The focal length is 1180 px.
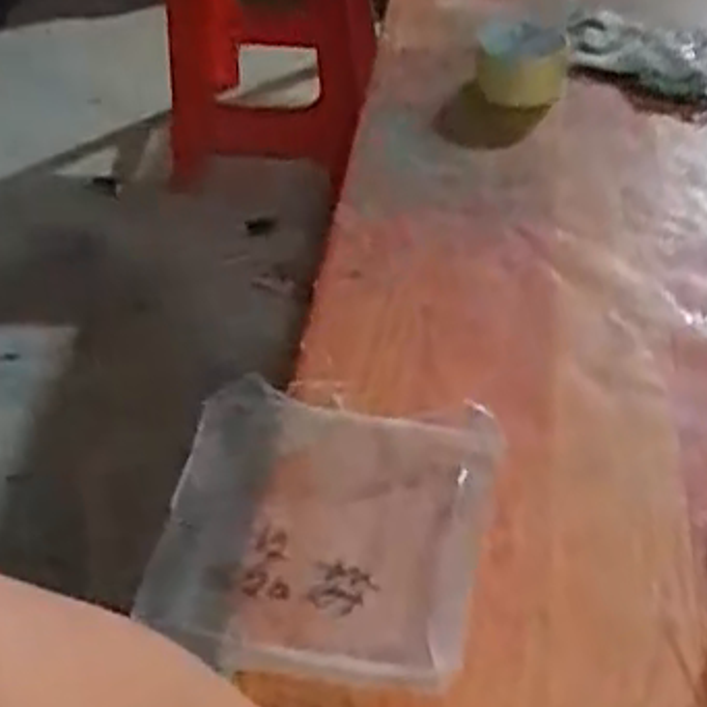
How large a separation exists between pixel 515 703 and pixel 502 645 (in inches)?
1.33

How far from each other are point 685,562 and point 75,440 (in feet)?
5.40

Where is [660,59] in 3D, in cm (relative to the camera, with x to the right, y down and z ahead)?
(27.8, -26.7, 105.6)

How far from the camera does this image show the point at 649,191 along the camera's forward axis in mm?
983

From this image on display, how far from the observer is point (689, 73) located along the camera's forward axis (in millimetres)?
1049

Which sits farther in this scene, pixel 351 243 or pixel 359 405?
pixel 351 243

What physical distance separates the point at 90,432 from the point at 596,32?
134.9 centimetres

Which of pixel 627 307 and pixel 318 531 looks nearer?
pixel 318 531

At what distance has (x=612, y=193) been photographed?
3.283 ft

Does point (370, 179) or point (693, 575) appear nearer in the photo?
point (693, 575)

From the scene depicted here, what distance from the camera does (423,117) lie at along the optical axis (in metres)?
1.02

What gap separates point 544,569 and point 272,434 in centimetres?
19.8

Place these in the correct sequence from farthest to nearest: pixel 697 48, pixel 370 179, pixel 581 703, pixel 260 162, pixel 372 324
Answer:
1. pixel 260 162
2. pixel 697 48
3. pixel 370 179
4. pixel 372 324
5. pixel 581 703

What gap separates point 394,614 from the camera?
661 mm

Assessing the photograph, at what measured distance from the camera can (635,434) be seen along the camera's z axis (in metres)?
0.76

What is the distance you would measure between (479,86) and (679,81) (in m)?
0.18

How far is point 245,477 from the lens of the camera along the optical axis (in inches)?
29.15

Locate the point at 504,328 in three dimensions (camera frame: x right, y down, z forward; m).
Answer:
(0.107, -0.018, 0.825)

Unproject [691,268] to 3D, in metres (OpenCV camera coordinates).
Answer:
(0.263, -0.067, 0.899)

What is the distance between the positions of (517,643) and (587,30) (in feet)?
2.15

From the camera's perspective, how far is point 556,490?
0.73 metres

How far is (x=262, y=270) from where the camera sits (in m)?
2.13

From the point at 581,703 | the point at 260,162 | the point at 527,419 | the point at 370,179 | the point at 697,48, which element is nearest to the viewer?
the point at 581,703
